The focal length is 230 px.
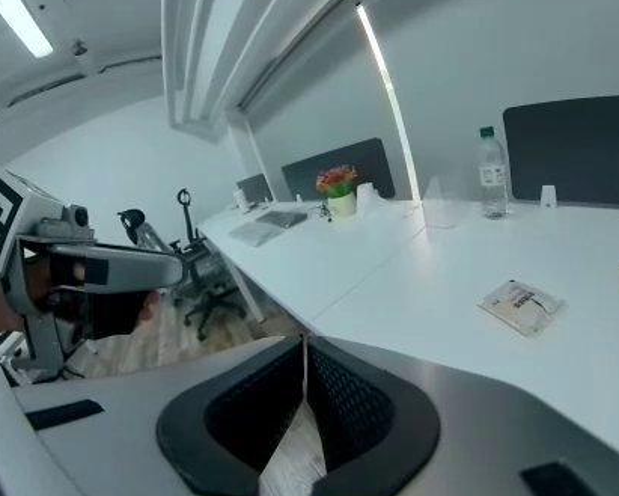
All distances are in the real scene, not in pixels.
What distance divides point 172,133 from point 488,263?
3402mm

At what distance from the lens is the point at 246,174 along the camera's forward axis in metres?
2.384

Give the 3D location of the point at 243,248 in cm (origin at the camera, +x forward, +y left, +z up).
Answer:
(96.1, 28.5, -0.2)

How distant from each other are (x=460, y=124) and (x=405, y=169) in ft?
1.151

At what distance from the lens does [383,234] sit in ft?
2.068

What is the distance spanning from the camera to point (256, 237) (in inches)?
38.15

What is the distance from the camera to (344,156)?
0.900 meters

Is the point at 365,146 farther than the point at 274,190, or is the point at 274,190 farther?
the point at 274,190

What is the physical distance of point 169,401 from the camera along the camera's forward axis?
1.96 inches

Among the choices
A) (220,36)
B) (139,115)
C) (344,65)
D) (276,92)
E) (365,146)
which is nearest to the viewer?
(365,146)

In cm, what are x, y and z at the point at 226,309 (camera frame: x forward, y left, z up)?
(205.3, 77.2, -58.7)

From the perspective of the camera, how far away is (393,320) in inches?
13.59

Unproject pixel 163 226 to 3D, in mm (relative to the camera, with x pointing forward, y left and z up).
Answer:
(2669, 1910, 251)

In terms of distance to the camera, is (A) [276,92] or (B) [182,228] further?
(B) [182,228]

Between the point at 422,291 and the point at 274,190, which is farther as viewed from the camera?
the point at 274,190

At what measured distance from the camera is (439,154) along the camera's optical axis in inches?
34.01

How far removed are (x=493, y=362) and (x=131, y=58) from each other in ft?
13.299

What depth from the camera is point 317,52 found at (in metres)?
1.059

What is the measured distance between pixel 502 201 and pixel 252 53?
1713mm

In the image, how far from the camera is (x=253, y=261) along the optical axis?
77.7 cm

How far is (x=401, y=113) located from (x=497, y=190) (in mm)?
669

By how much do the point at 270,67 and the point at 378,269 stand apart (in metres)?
1.759

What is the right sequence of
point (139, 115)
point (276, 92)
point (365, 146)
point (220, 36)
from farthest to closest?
point (139, 115) > point (276, 92) > point (220, 36) > point (365, 146)
